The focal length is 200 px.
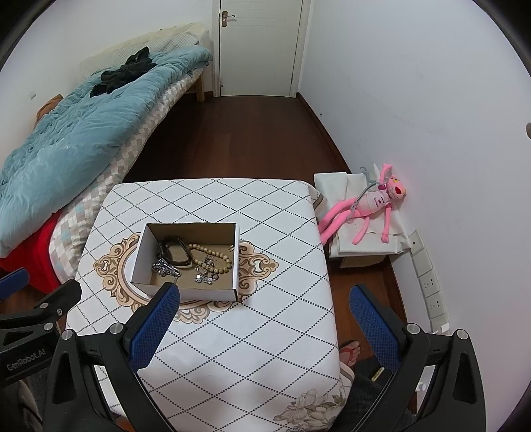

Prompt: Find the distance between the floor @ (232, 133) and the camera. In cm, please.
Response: 143 centimetres

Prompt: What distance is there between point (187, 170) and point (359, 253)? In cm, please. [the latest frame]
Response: 104 centimetres

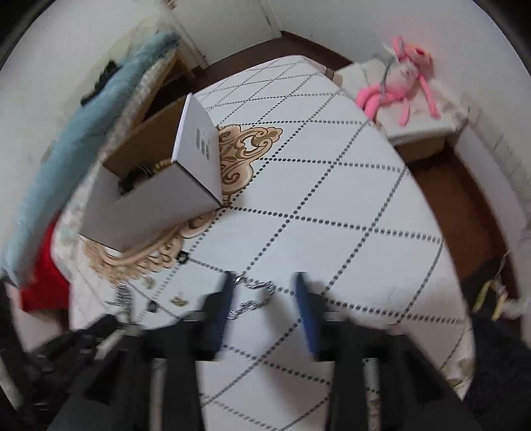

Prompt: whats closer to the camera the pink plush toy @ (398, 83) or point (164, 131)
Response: point (164, 131)

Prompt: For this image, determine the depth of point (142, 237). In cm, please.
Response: 21 centimetres

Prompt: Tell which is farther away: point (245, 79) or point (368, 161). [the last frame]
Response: point (245, 79)

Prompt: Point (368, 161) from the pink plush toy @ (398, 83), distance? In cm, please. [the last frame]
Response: 57 centimetres

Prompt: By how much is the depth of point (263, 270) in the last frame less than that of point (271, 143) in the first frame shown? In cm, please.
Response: 122 centimetres

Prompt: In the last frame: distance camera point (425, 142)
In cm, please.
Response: 42 centimetres

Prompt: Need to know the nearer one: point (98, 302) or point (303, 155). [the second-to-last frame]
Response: point (98, 302)

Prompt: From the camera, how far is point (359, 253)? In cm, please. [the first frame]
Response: 69 centimetres

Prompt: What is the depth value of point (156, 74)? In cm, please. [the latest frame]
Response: 86 centimetres

